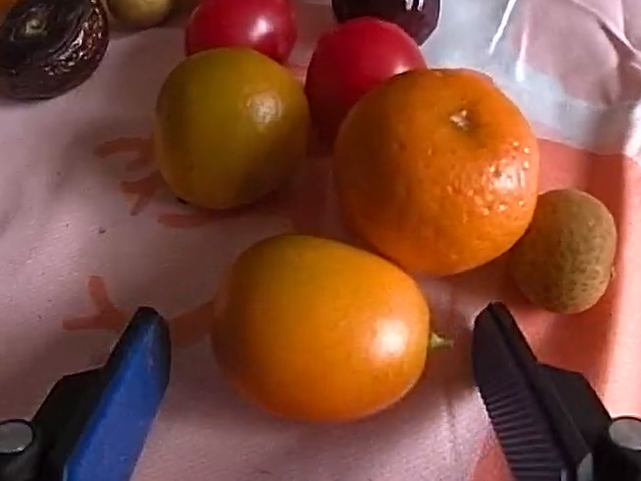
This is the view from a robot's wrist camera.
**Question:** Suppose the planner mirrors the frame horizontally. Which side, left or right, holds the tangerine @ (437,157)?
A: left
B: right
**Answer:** A

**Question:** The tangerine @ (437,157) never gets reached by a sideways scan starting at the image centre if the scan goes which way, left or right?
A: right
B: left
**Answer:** B

